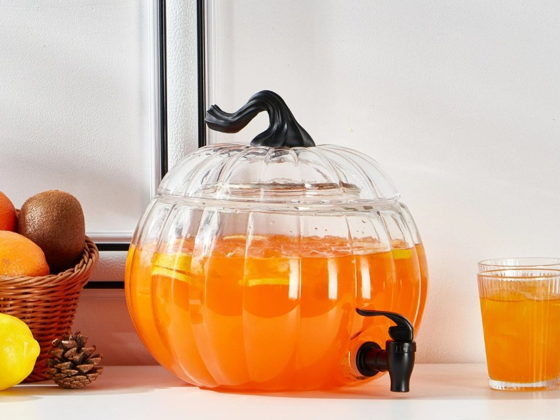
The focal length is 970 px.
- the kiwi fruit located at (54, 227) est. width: 5 cm
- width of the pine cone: 5 cm
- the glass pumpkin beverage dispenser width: 24 cm
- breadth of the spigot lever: 5 cm
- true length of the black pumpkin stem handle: 9 cm
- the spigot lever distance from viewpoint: 75 cm
